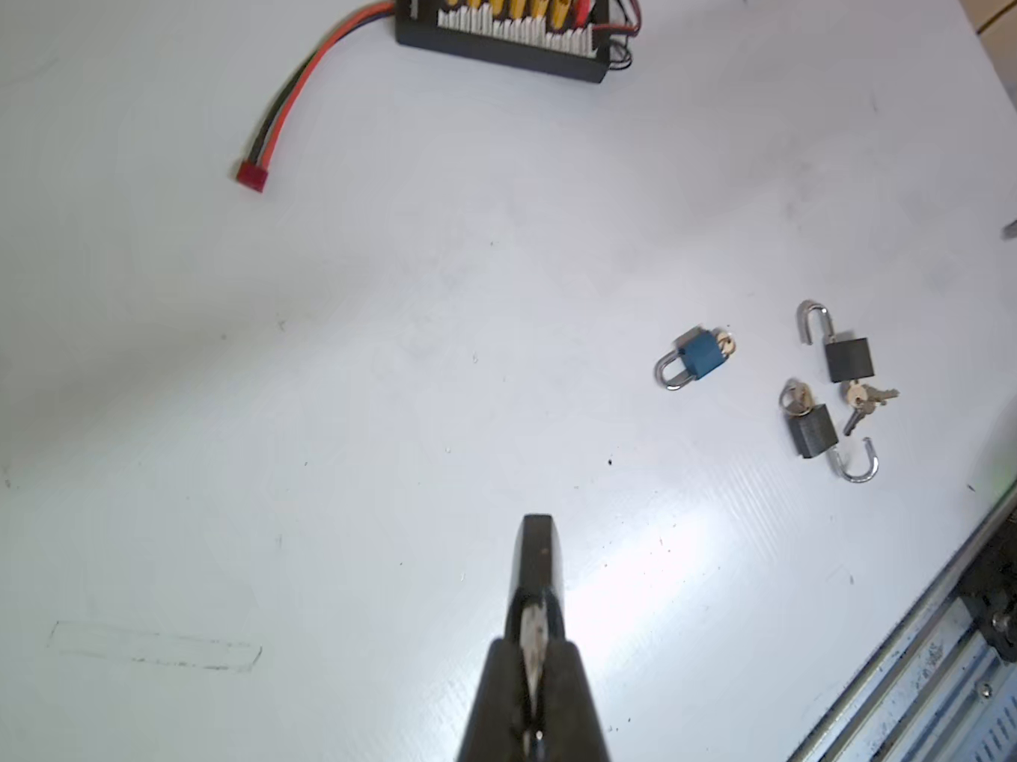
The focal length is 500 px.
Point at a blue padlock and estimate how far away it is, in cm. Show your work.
Location: (705, 348)
Edge pixels: (657, 381), (726, 332)
Apparent size = √((726 - 657)² + (381 - 332)²) = 85 px
Actual size ≈ 5.9 cm
Depth = focal length × actual size / apparent size = 500 × 5.9 / 85 = 34.7 cm
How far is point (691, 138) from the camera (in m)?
0.370
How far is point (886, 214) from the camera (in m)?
0.417
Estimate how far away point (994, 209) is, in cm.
45.7
